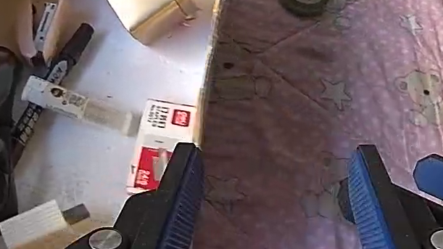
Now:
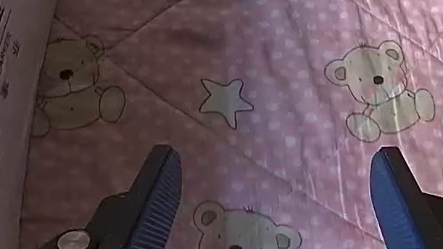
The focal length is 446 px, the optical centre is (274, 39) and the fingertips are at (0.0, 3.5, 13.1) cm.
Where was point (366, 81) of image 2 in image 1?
[419, 92]
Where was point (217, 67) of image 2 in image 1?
[329, 73]
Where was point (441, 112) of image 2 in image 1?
out of view
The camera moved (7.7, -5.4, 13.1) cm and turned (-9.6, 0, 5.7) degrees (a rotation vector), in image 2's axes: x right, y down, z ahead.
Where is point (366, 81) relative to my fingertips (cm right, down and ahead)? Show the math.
Match in image 1: (419, 92)
Lens distortion: small
With the camera's turn undone = (419, 92) rotated by (9.6, 0, -5.7) degrees = (419, 3)
Disparity in y = 3 - 81 = -78 px
Pixels from centre = 3 - 39 = -36 px
Depth = (focal length · move down - pixels from centre · move ahead) / disparity = (446 · (-5.4) - (-36) · 13.1) / (-78) = (-2408.4 - (-471.6)) / (-78) = -1936.8 / (-78) = 24.8 cm
Right of the camera ≈ 5.3 cm
Down from the camera ≈ 2.3 cm
Offset = (right, down, depth) - fingertips = (5.3, 2.3, 24.8) - (0.0, 3.5, 13.1) = (5.3, -1.2, 11.7) cm
Would closing now pinch that exact spot? no
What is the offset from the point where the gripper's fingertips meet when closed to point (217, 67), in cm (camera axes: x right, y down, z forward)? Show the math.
Match in image 1: (329, 73)
Lens distortion: small
With the camera's turn undone = (329, 73) rotated by (9.6, 0, -5.7) degrees = (329, -7)
Disparity in x = 329 - 217 = 112 px
Pixels from centre = 329 - 274 = 55 px
Depth = (focal length · move right - pixels from centre · move ahead) / disparity = (446 · 7.7 - 55 · 13.1) / 112 = (3434.2 - 720.5) / 112 = 2713.7 / 112 = 24.2 cm
Right of the camera = (x - centre x) · depth / focal length = (217 - 274) · 24.2 / 446 = -3.1 cm
Down from the camera = (y - centre y) · depth / focal length = (67 - 39) · 24.2 / 446 = 1.5 cm
Offset = (right, down, depth) - fingertips = (-3.1, 1.5, 24.2) - (0.0, 3.5, 13.1) = (-3.1, -2.0, 11.1) cm
Would closing now pinch that exact spot? no
